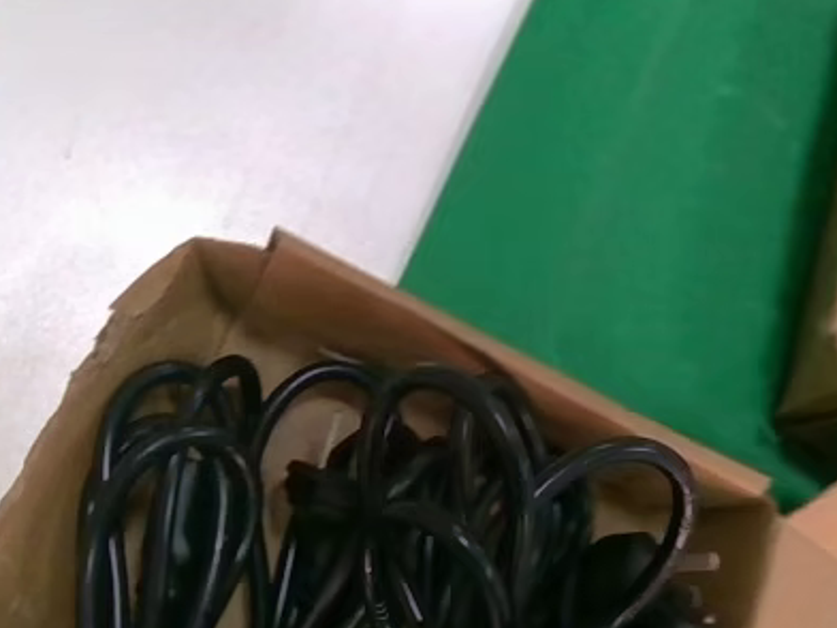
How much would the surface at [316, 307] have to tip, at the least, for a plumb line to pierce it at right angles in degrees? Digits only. 82
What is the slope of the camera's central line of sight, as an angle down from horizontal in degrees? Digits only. 66
